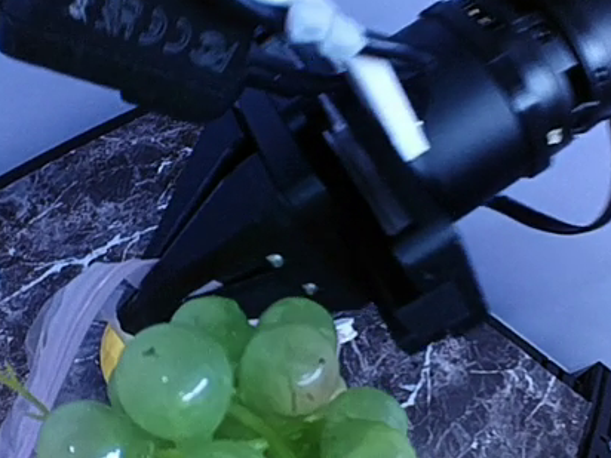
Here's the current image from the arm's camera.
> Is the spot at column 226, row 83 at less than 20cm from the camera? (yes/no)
Yes
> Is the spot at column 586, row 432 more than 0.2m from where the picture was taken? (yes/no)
Yes
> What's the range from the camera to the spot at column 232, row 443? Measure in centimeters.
Its depth is about 8cm.
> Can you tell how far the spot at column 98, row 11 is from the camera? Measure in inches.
3in, roughly.
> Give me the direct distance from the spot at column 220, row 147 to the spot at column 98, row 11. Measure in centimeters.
roughly 7cm
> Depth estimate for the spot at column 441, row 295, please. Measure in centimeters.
The camera is 11cm from the spot at column 441, row 295.
